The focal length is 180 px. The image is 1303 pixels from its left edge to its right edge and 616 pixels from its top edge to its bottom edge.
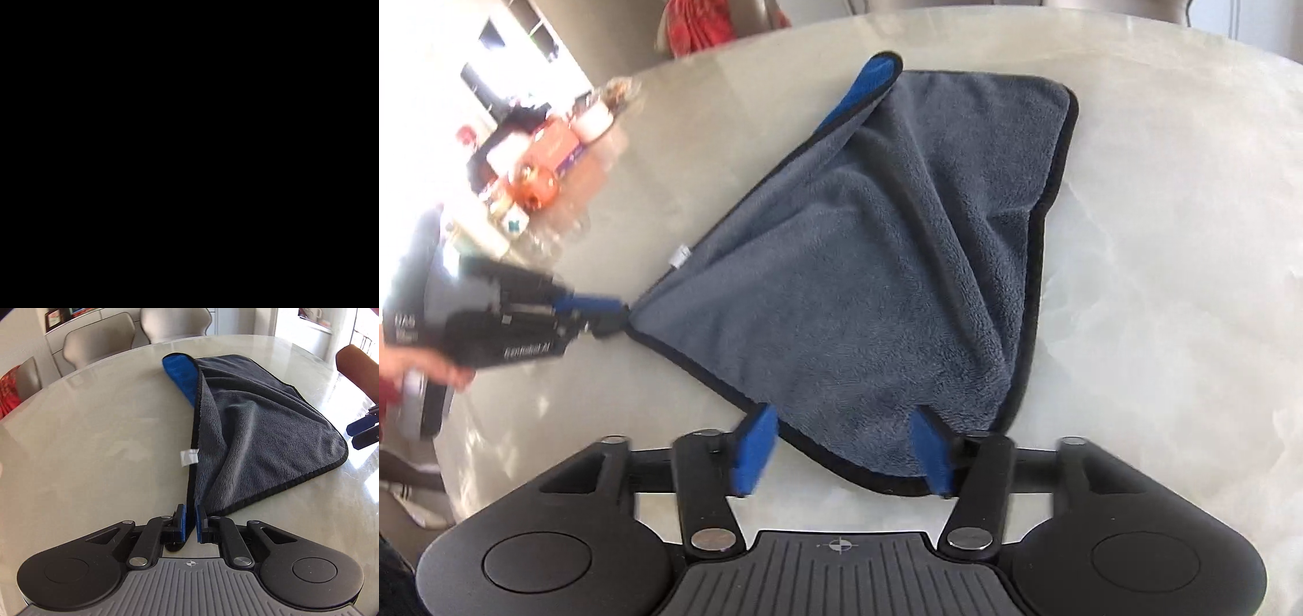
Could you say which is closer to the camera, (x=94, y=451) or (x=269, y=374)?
(x=94, y=451)

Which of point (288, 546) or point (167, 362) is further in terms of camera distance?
point (167, 362)

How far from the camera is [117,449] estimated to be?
21.9 cm

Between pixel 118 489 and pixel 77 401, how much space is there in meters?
0.269

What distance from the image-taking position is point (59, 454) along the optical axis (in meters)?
0.225

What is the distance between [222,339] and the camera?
475 mm

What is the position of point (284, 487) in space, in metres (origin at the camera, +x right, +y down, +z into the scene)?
(0.105, 0.021, 0.176)

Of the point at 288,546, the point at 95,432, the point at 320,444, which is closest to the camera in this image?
the point at 288,546

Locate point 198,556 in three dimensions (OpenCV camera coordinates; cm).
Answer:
(0.7, 7.6, 13.9)

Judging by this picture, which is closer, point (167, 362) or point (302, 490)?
point (302, 490)

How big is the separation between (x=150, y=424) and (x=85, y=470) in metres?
0.110

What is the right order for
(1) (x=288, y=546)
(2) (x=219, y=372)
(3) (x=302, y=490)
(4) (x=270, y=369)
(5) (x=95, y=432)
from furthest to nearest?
(4) (x=270, y=369), (2) (x=219, y=372), (5) (x=95, y=432), (3) (x=302, y=490), (1) (x=288, y=546)

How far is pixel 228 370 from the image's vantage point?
1.037 ft

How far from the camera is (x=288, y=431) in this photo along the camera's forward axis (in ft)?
0.709

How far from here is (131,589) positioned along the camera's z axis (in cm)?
4.7

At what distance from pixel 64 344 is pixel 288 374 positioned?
3.770ft

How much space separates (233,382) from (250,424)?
0.372ft

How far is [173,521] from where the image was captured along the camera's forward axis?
10.0 centimetres

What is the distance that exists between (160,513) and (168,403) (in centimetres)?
17.8

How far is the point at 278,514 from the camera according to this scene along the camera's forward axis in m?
0.161

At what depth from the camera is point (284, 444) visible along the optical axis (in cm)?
20.4

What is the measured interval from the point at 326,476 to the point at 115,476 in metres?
0.267

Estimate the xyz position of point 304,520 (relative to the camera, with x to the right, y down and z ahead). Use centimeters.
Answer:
(12.2, 5.6, 15.3)
